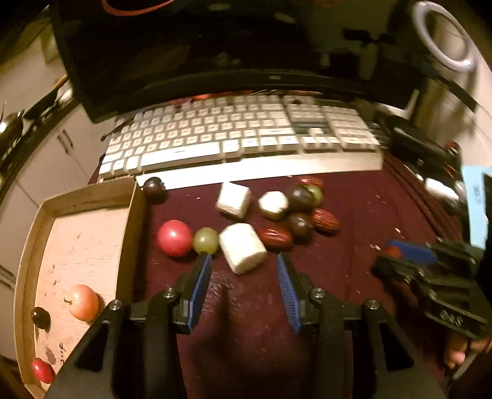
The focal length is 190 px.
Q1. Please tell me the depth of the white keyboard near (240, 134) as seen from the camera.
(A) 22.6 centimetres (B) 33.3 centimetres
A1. (A)

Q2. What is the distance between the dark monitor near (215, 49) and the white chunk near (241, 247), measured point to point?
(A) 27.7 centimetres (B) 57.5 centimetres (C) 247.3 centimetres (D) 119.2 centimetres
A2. (A)

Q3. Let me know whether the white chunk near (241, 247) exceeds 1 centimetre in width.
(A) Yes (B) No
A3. (A)

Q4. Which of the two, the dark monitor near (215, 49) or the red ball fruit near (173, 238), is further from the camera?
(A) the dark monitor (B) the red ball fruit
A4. (A)

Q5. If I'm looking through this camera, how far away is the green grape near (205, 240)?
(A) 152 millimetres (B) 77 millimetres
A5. (A)

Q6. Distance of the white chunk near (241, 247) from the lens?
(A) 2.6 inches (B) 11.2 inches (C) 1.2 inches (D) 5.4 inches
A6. (D)

